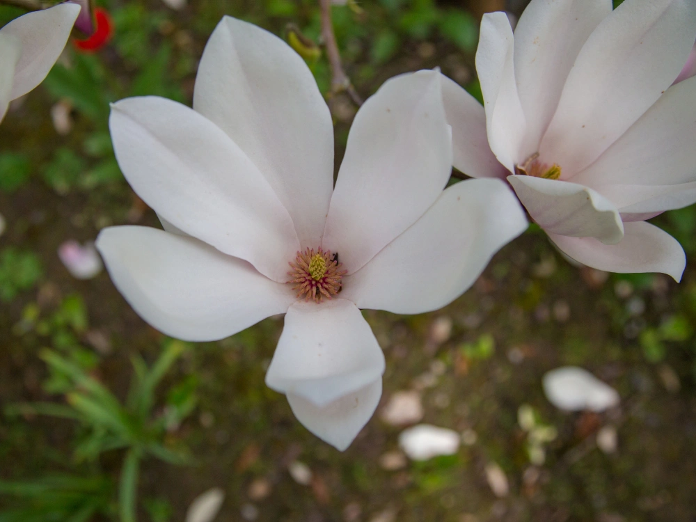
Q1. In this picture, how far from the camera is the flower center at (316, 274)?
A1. ~25.2 cm

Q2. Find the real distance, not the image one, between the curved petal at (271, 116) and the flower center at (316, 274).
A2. ~6.2 cm

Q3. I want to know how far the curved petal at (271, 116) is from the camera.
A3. ~22.4 cm

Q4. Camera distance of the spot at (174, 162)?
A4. ~21.4 cm

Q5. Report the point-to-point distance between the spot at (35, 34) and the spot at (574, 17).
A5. ~18.2 cm

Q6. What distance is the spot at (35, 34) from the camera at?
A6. ~21.5 cm

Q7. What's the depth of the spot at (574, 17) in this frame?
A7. ~23.1 cm

